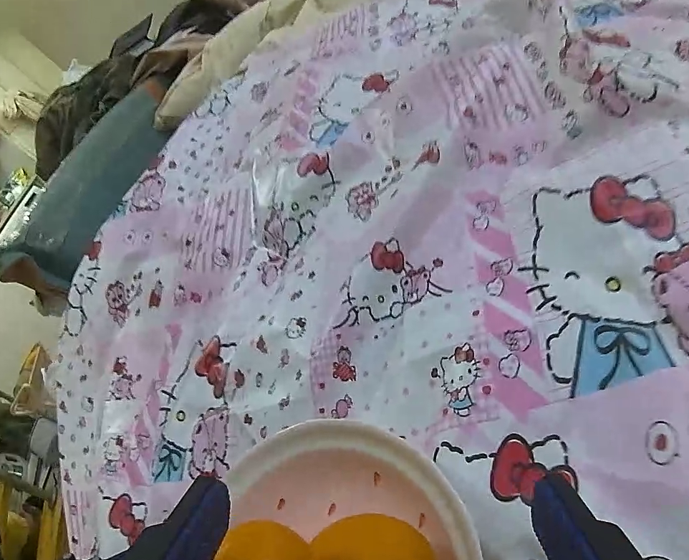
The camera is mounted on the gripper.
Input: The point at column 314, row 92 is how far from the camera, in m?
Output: 0.490m
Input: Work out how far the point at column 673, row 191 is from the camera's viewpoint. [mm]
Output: 193mm
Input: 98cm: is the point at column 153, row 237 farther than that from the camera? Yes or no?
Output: no
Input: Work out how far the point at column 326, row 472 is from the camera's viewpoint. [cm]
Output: 23.4cm
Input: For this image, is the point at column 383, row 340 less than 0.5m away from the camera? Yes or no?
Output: yes
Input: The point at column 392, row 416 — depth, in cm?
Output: 23.3cm
